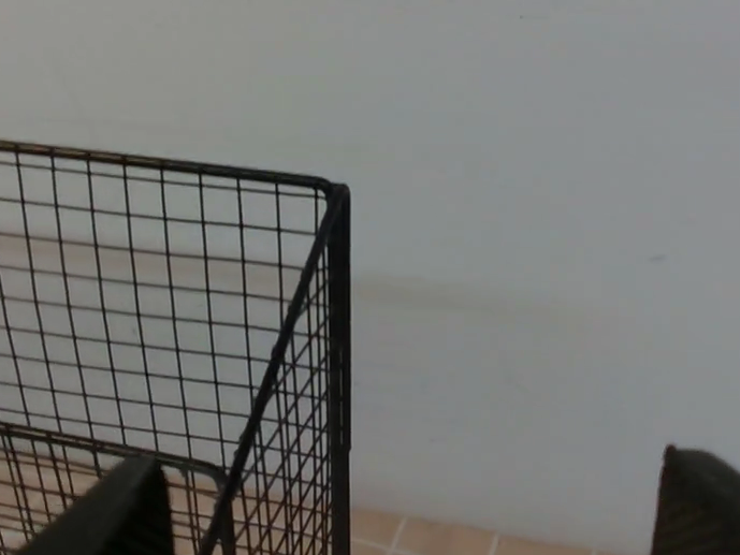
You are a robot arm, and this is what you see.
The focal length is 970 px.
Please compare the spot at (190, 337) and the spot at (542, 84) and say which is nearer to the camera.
the spot at (542, 84)

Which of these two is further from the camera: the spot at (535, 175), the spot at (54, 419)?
the spot at (54, 419)

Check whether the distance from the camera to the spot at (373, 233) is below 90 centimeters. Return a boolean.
true

